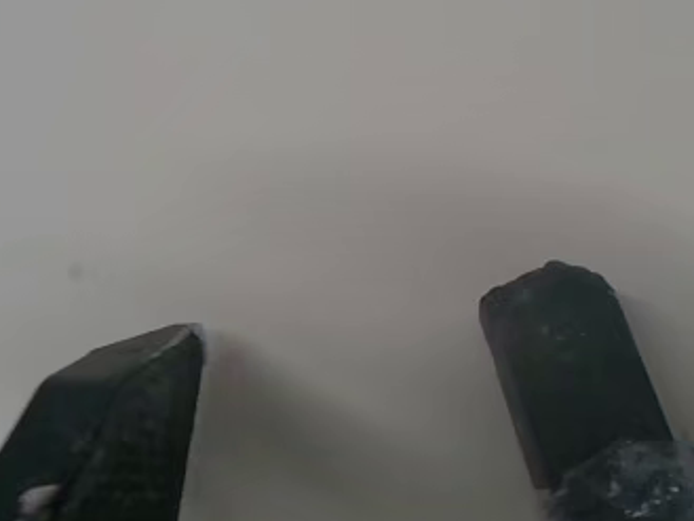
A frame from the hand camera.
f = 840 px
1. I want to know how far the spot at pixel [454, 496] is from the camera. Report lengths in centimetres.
10.0 centimetres
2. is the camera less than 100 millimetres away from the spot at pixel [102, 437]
yes
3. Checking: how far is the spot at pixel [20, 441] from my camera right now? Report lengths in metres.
0.071 metres
